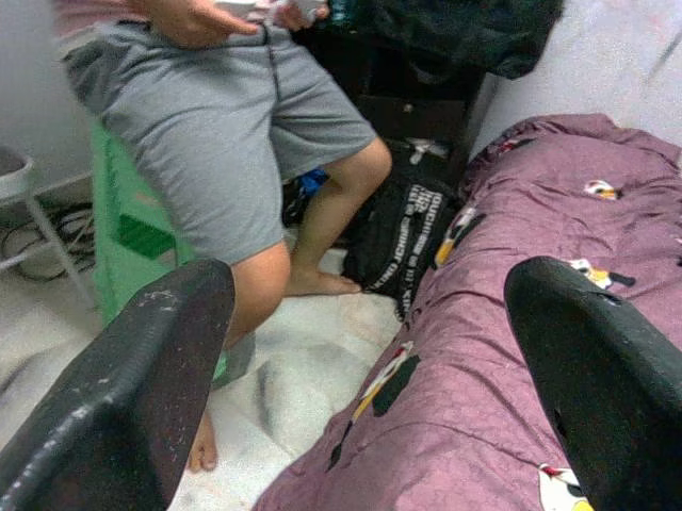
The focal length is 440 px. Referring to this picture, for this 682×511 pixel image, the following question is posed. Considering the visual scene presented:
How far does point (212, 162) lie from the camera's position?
0.599 meters

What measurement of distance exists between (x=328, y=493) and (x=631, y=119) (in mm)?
1267

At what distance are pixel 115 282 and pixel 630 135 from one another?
4.503ft

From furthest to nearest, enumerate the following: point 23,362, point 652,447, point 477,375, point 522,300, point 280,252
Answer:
point 23,362
point 280,252
point 477,375
point 522,300
point 652,447

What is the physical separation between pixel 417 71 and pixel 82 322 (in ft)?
3.223

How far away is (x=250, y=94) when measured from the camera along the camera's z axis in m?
0.681

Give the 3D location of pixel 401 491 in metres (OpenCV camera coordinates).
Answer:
(0.056, 0.228, 0.419)

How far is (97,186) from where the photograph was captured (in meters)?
0.836

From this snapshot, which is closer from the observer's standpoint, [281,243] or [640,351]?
[640,351]

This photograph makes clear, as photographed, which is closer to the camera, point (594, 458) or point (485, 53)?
point (594, 458)

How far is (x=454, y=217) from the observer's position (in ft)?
3.783

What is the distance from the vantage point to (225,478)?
0.810 meters

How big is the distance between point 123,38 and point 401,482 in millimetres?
642

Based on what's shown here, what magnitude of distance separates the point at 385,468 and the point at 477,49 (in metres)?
0.886

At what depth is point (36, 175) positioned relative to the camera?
33.50 inches

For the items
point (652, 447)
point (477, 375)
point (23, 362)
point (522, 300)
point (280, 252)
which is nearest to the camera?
point (652, 447)

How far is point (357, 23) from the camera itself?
107.5cm

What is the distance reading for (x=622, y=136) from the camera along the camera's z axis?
1.197 metres

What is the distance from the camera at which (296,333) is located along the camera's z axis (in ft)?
3.577

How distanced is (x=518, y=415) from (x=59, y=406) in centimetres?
52.6

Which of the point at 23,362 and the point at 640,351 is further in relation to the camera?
the point at 23,362

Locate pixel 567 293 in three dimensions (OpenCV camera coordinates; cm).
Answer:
(4.1, 0.7, 8.0)

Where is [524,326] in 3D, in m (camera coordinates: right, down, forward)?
(0.040, 0.015, 0.095)
